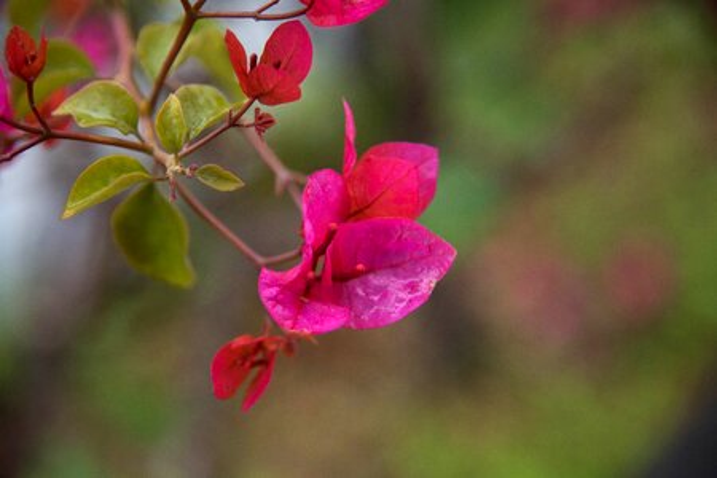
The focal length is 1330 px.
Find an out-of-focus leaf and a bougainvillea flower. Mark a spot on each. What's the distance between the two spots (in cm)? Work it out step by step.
Out-of-focus leaf: at (153, 236), depth ≈ 35.3 cm
Bougainvillea flower: at (362, 242), depth ≈ 31.6 cm
Gap across the image ≈ 5.5 cm
Depth gap = 35.3 − 31.6 = 3.7 cm
Distance = √(gap across the image² + depth gap²) = √(5.5² + 3.7²) = 6.6 cm
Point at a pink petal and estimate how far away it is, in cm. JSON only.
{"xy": [386, 268], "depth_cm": 31.7}
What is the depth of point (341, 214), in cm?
31.7
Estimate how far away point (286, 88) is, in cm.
30.3
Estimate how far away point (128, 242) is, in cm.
35.2
